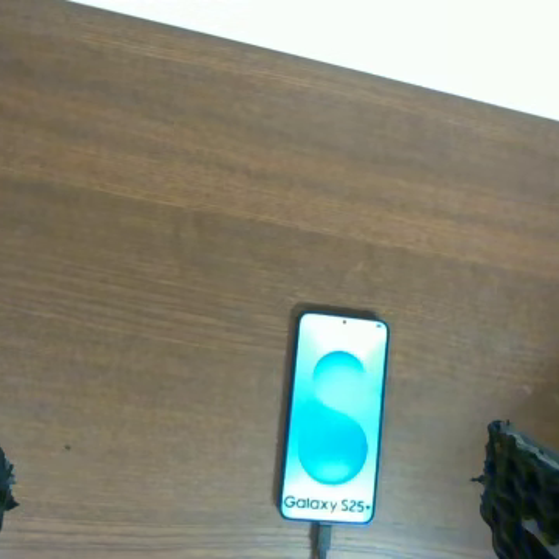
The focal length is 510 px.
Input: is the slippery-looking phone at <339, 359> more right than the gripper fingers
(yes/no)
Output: Yes
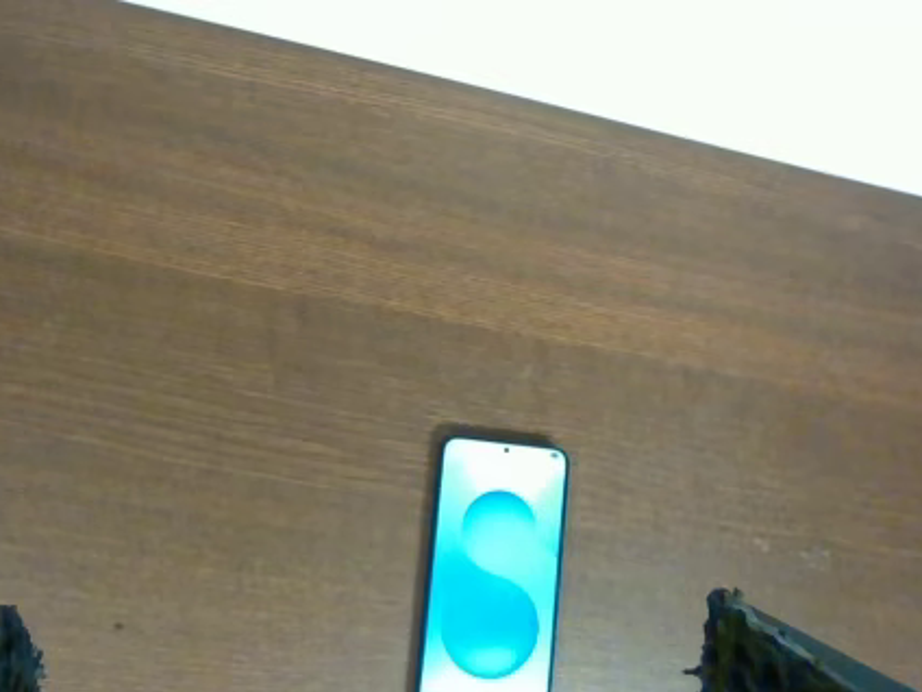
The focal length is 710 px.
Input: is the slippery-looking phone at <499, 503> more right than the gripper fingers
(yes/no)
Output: Yes
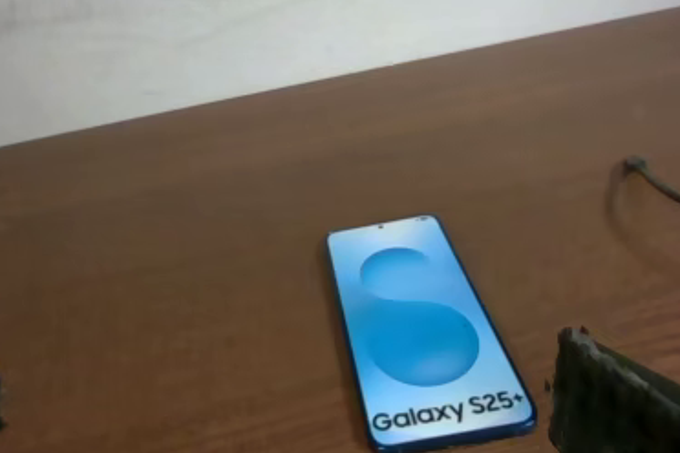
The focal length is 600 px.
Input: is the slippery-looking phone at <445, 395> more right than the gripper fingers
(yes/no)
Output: Yes
